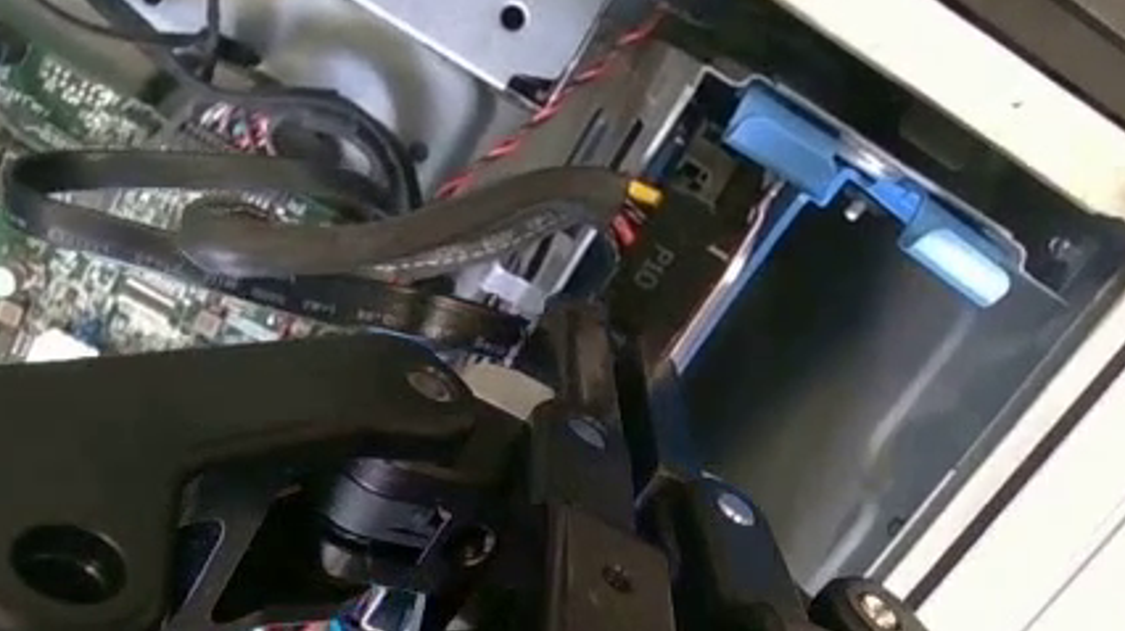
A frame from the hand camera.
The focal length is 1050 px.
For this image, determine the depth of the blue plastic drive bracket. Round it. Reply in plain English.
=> It's roughly 15 centimeters from the lens.
